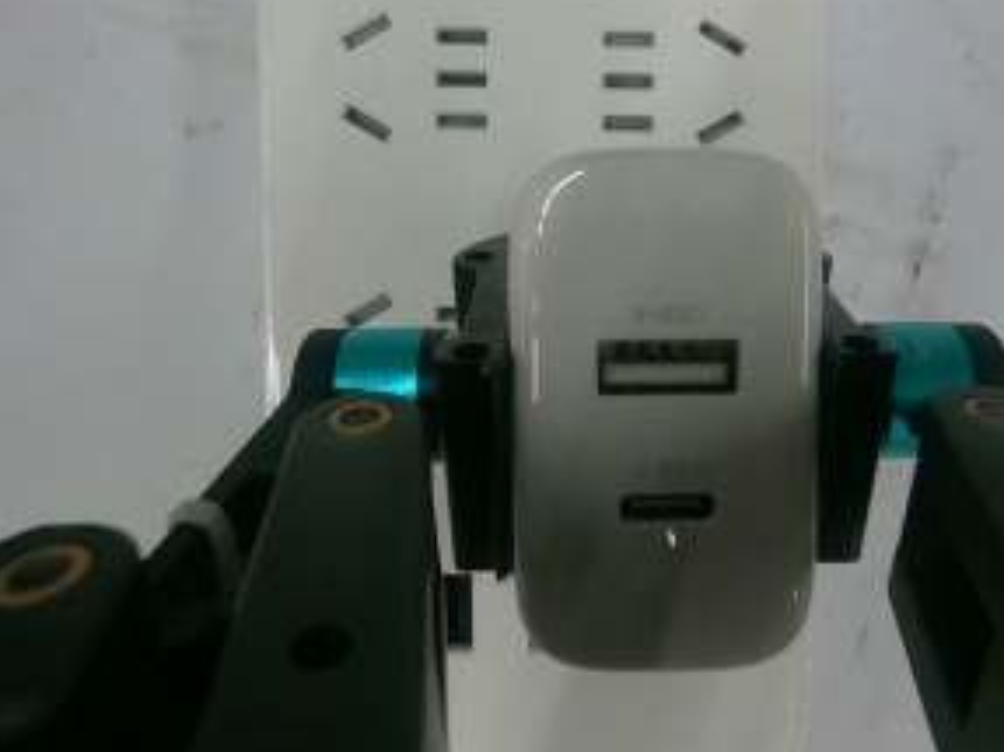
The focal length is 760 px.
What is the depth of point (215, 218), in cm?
14.4
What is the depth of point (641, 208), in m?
0.087
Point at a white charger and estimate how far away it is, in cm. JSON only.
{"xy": [662, 281], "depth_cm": 8.8}
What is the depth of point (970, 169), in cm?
14.9
